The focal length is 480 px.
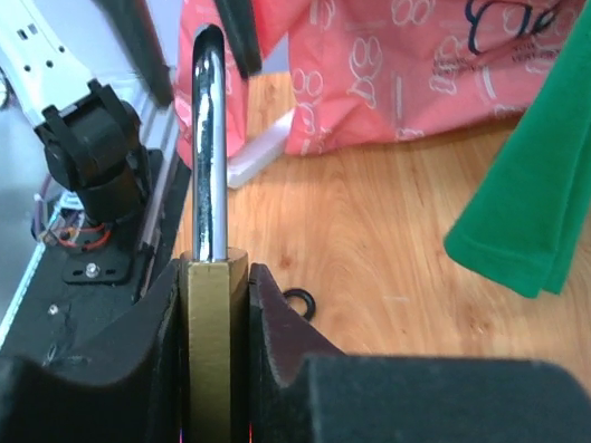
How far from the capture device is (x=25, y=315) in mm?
436

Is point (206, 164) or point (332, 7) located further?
point (332, 7)

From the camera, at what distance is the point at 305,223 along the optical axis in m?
0.49

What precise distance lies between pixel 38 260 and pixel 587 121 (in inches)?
19.01

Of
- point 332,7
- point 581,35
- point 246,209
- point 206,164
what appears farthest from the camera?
point 246,209

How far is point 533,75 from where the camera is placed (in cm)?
52.4

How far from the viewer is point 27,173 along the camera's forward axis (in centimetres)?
58.4

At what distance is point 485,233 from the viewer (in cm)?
27.5

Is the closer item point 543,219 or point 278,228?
point 543,219

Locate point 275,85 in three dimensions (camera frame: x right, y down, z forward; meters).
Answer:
(-0.029, -0.188, 0.659)

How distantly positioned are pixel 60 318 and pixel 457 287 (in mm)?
359

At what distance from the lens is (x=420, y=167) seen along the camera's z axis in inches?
20.96

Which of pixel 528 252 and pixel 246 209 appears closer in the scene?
pixel 528 252

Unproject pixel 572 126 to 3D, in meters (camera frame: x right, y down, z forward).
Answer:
(0.118, -0.041, 0.218)

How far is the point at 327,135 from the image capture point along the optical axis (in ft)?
1.69

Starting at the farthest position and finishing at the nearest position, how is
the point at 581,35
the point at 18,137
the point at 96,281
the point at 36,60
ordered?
the point at 18,137
the point at 96,281
the point at 36,60
the point at 581,35

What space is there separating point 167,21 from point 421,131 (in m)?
0.39

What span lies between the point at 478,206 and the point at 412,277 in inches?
6.79

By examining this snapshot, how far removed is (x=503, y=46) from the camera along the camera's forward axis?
0.49 meters

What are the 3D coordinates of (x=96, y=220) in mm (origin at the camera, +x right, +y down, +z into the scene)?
(-211, -1, 489)

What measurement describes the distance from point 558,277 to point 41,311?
1.403 ft

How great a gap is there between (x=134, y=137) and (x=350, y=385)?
44.5 cm

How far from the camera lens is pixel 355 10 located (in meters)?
0.43
